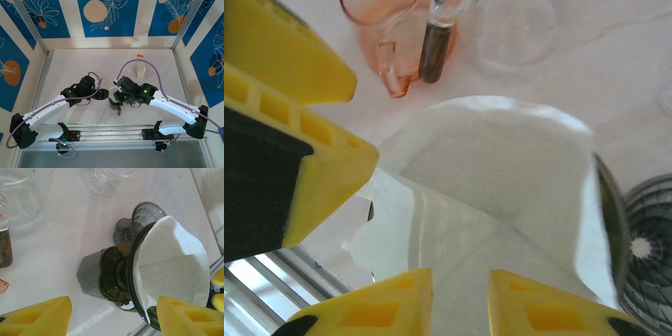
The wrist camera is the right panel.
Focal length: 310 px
### Could you tell me how far apart the brown vial at (434, 50) and the spot at (355, 111) really are, in millimeters? A rough figure will do. Spell it out.
one hundred twenty-eight millimetres

### What's the spatial distance between the spot at (350, 208) and the spot at (617, 314), in millimeters? A rough figure will do. Spell it out.
two hundred ninety-five millimetres

### Compute the depth of the brown vial at (434, 50) in camera coordinates. (in millimeters) A rough figure will do. Spell it out.
two hundred fifty-nine millimetres

